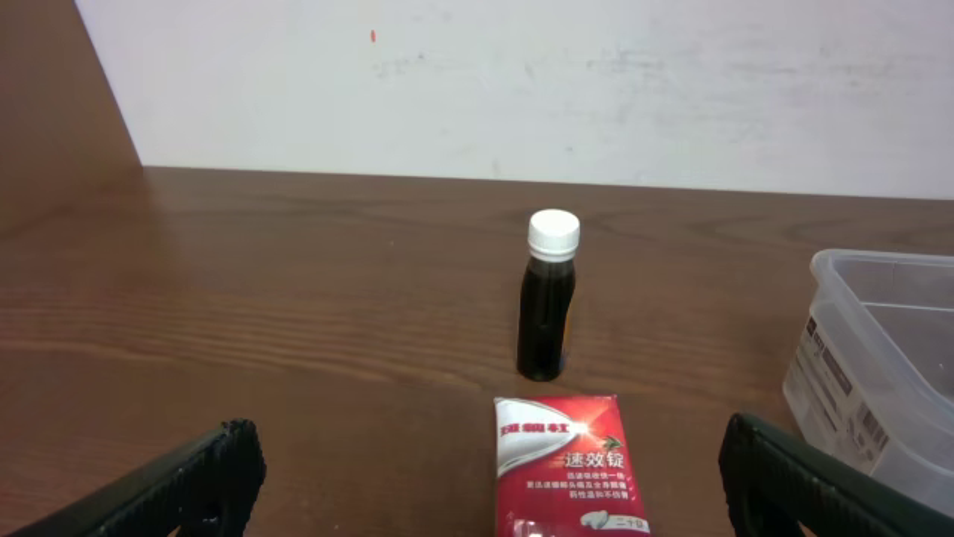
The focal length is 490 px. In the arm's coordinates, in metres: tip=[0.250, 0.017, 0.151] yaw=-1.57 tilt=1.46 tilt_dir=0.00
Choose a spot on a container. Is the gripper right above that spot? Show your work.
Container: at (869, 381)
Going straight down, the gripper lands: below the picture
Gap right in the picture ≈ 0.187 m
Gap up in the picture ≈ 0.103 m
Picture right, in the arm's axes = (cos(yaw), sin(yaw)) = (cos(-1.57), sin(-1.57)) = (0.001, -1.000)
Picture up, in the arm's axes = (-sin(yaw), cos(yaw)) = (1.000, 0.001)
Move = gap right · picture right + gap up · picture up = 0.187 · (0.001, -1.000) + 0.103 · (1.000, 0.001) = (0.103, -0.187) m
New position = tip + move = (0.250, 0.017) + (0.103, -0.187) = (0.353, -0.170) m
Distance to move = √(0.103² + (-0.187)²) = 0.213 m
Lined up (within 0.02 m)? 0.213 ≥ 0.02, so no
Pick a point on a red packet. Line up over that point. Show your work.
Red packet: at (568, 490)
Going straight down, the gripper lands: below the picture
Gap right in the picture ≈ 0.043 m
Gap up in the picture ≈ 0.073 m
Picture right, in the arm's axes = (cos(yaw), sin(yaw)) = (cos(-1.57), sin(-1.57)) = (0.001, -1.000)
Picture up, in the arm's axes = (-sin(yaw), cos(yaw)) = (1.000, 0.001)
Move = gap right · picture right + gap up · picture up = 0.043 · (0.001, -1.000) + 0.073 · (1.000, 0.001) = (0.073, -0.043) m
New position = tip + move = (0.250, 0.017) + (0.073, -0.043) = (0.323, -0.026) m
Distance to move = √(0.073² + (-0.043)²) = 0.085 m
Lined up before moving (within 0.02 m)? 0.085 ≥ 0.02, so no
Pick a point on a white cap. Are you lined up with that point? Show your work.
White cap: at (555, 224)
Going straight down, the gripper lands: below the picture
Gap right in the picture ≈ 0.044 m
Gap up in the picture ≈ 0.189 m
Picture right, in the arm's axes = (cos(yaw), sin(yaw)) = (cos(-1.57), sin(-1.57)) = (0.001, -1.000)
Picture up, in the arm's axes = (-sin(yaw), cos(yaw)) = (1.000, 0.001)
Move = gap right · picture right + gap up · picture up = 0.044 · (0.001, -1.000) + 0.189 · (1.000, 0.001) = (0.189, -0.044) m
New position = tip + move = (0.250, 0.017) + (0.189, -0.044) = (0.439, -0.027) m
Distance to move = √(0.189² + (-0.044)²) = 0.194 m
Lined up (within 0.02 m)? 0.194 ≥ 0.02, so no
